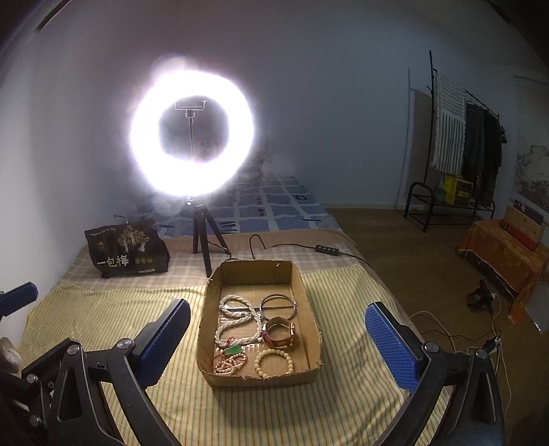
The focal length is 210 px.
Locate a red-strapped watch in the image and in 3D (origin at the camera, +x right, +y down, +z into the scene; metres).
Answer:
[279, 334], at (0.006, 0.173, 0.354)

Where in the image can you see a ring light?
(192, 137)

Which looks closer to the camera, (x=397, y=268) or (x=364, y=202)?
(x=397, y=268)

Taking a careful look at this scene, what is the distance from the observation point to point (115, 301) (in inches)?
15.15

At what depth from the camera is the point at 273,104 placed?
1452mm

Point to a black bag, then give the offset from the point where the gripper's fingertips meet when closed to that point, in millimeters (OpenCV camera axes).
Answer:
[127, 250], offset (-398, -5, 331)

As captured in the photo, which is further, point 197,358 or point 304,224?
point 304,224

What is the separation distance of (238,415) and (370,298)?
1.173 ft

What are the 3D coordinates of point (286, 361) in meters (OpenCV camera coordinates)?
(0.016, 0.198, 0.300)

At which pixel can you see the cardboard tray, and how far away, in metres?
[307, 309], 0.347 metres

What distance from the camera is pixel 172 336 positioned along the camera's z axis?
87 millimetres

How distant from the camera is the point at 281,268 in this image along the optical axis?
46.5cm

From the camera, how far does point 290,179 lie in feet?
5.115

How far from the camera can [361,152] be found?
5.631ft

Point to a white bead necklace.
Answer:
(236, 320)

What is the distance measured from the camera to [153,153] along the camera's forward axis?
1.285 feet

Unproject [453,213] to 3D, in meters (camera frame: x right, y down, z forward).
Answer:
(2.160, -0.307, 1.902)

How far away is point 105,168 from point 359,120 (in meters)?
1.899

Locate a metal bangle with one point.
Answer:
[277,303]

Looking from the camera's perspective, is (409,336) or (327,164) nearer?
(409,336)

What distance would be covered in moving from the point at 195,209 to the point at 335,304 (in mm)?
391

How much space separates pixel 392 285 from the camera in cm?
98.3

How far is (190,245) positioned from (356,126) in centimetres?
171.6
